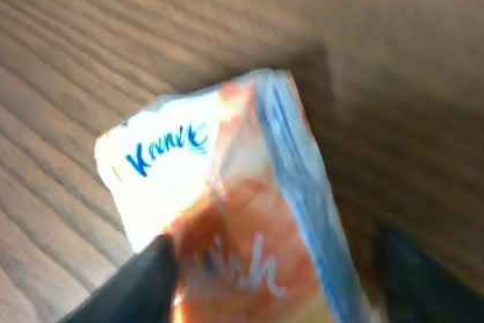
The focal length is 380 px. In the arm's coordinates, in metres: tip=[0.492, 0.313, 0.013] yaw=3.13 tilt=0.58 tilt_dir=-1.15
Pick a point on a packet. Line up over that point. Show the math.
Packet: pixel (211, 182)
Where the gripper would land: (264, 261)
Error right in the picture ≈ -0.008 m
Error up in the picture ≈ 0.021 m
Picture right, in the arm's axes = (cos(yaw), sin(yaw)) = (cos(3.13), sin(3.13)) = (-1.000, 0.012)
Picture up, in the arm's axes = (-sin(yaw), cos(yaw)) = (-0.012, -1.000)
Move = error right * picture right + error up * picture up = -0.008 * (-1.000, 0.012) + 0.021 * (-0.012, -1.000) = (0.008, -0.021) m
New position = tip + move = (0.492, 0.313) + (0.008, -0.021) = (0.500, 0.292) m
Length of the move = sqrt(0.008^2 + (-0.021)^2) = 0.022 m
Lined up before moving (within 0.02 m)? 0.022 >= 0.02, so no
